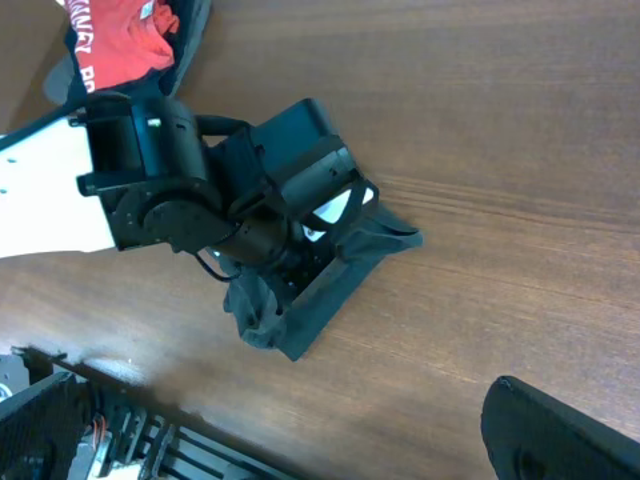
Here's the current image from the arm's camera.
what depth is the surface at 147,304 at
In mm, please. About 604 mm
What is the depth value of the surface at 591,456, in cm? About 6.8 cm
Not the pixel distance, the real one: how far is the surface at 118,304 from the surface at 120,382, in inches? About 4.5 in
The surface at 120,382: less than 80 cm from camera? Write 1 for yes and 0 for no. 1
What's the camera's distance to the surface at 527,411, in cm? About 8.3 cm
